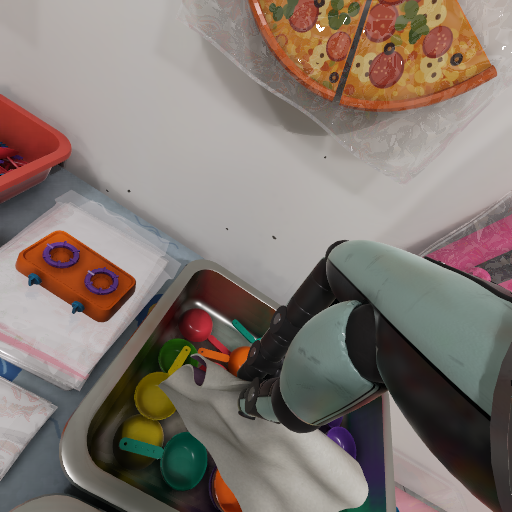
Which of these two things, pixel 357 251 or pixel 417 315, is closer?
pixel 417 315

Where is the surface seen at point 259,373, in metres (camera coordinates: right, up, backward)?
(0.002, -0.063, -0.164)

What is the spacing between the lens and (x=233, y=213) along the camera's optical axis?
0.376 meters

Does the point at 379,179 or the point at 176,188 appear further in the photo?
the point at 176,188

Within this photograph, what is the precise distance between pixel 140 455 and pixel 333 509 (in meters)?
0.147

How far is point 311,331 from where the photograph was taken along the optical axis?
3.74 inches

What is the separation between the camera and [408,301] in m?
0.074

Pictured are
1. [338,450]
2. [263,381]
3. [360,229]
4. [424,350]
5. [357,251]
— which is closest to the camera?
[424,350]

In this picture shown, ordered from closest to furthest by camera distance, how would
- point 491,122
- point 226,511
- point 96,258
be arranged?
point 226,511
point 491,122
point 96,258

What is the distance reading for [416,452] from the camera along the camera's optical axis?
590 mm

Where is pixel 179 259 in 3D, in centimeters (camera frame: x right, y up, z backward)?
(-9.9, -0.5, -39.5)

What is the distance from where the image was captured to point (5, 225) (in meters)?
0.307

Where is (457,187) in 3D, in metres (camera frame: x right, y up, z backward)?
(0.192, 0.065, -0.290)

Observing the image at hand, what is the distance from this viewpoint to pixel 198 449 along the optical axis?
0.263 metres

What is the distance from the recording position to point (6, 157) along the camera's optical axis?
1.104 feet

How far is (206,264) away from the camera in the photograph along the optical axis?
1.108 feet

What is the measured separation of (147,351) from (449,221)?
0.325 meters

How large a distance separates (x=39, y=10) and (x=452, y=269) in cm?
41.8

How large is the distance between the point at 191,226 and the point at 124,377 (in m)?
0.215

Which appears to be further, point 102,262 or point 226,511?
point 102,262

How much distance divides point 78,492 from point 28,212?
0.888 ft

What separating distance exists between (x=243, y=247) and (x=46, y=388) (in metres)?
0.249

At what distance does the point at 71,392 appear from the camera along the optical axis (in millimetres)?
251
